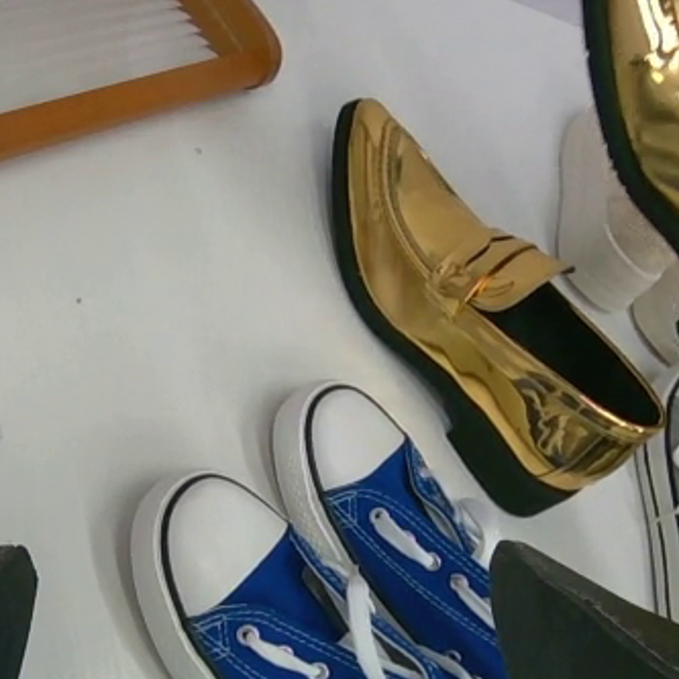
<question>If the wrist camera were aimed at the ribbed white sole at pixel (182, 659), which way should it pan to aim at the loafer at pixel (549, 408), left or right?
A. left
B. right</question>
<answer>B</answer>
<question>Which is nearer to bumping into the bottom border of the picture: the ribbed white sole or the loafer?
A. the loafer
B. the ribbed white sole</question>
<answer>B</answer>
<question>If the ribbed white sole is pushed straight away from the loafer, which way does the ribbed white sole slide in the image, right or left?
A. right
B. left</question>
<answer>B</answer>
